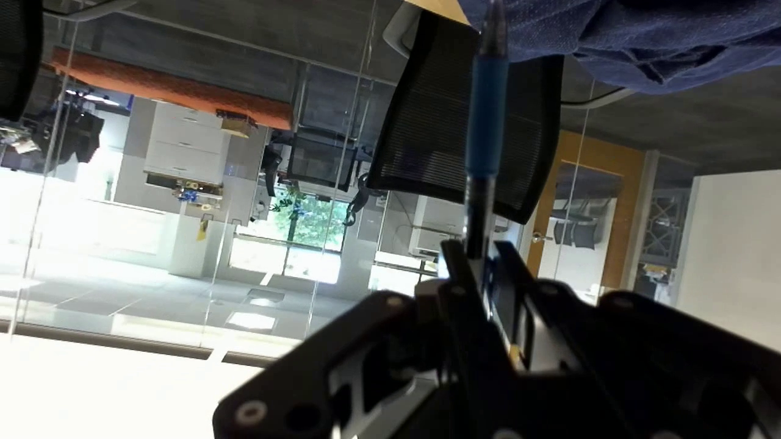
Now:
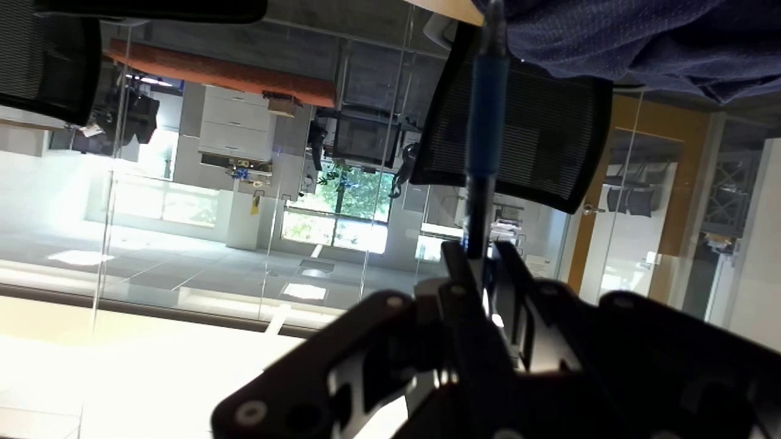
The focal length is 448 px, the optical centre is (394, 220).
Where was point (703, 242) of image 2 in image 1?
[641, 273]
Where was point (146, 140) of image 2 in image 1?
[87, 159]
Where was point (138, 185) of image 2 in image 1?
[74, 206]
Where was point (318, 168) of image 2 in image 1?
[271, 194]
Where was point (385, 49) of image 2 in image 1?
[343, 76]
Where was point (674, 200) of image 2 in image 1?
[615, 233]
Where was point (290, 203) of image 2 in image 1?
[240, 229]
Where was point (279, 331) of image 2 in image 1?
[223, 359]
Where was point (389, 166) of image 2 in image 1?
[344, 190]
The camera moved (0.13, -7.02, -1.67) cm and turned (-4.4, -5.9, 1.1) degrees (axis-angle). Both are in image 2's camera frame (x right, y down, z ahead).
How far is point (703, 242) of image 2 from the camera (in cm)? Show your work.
Match in image 1: (641, 273)
Lens distortion: small
Without the rotation = (641, 273) rotated by (4.4, 5.9, -1.1) degrees = (704, 235)
Parallax in y = 235 − 242 = -7 px, too small to triangulate
Depth ≈ 426.1 cm
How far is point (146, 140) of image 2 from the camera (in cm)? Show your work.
Match in image 1: (87, 159)
Lens distortion: small
Without the rotation = (87, 159) rotated by (4.4, 5.9, -1.1) degrees = (146, 134)
Parallax in y = 134 − 140 = -6 px, too small to triangulate
Depth ≈ 503.1 cm
